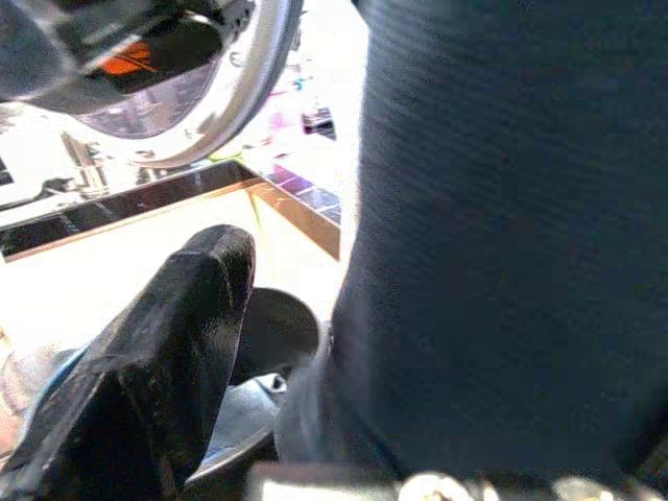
**What's the z-distance of the spot at pixel [240, 63] from the camera?**
Approx. 324 millimetres.

**farther from camera: the spot at pixel [214, 404] or the spot at pixel [117, 126]?**
The spot at pixel [117, 126].

**Taking the spot at pixel [211, 271] as the closer one, how much farther is the spot at pixel [112, 143]?**
Approx. 342 millimetres.

**Compute the norm of the vector from the spot at pixel [211, 271] to the spot at pixel [240, 63].**
Approx. 291 millimetres.

**How far off is the spot at pixel [221, 317] from whoever took this picture?**
Approx. 79 millimetres.

**depth of the spot at pixel [219, 340]**
Approx. 77 millimetres.

**what is distance between the spot at pixel [214, 404] and the spot at pixel [221, 317]**
Approx. 15 millimetres.

